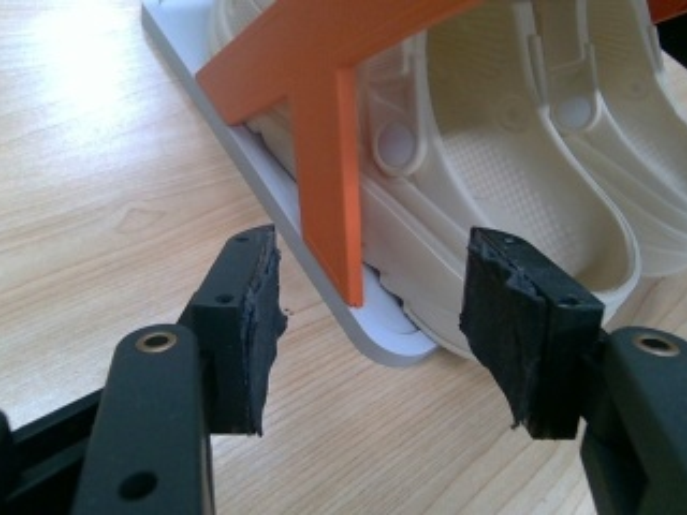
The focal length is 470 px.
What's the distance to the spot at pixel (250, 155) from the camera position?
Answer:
Maybe 8.6 in.
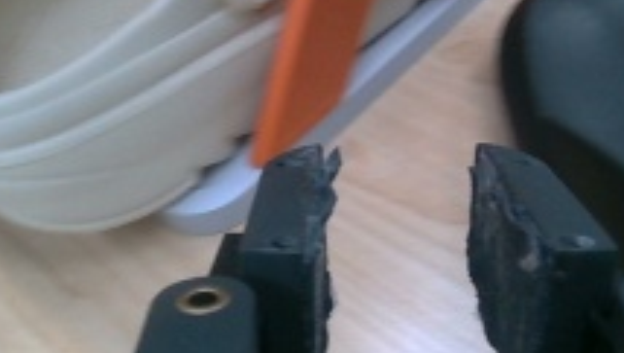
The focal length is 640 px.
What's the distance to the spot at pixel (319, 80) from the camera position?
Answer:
Maybe 7.9 in.
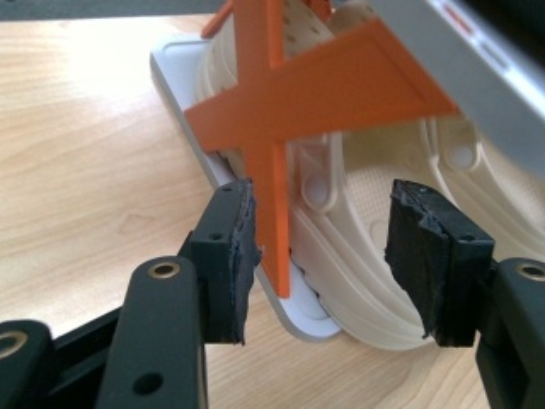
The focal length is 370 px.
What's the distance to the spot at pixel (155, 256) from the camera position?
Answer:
Maybe 8.5 in.
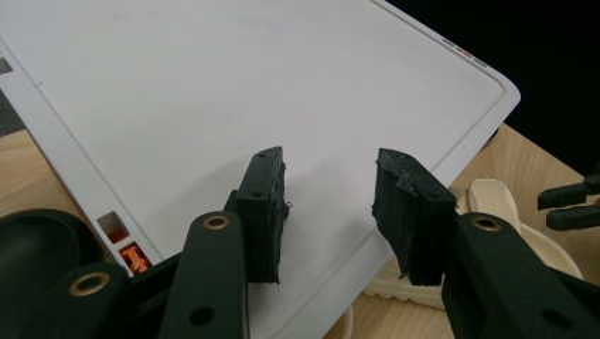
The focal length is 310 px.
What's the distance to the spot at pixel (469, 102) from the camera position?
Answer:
Maybe 7.1 in.
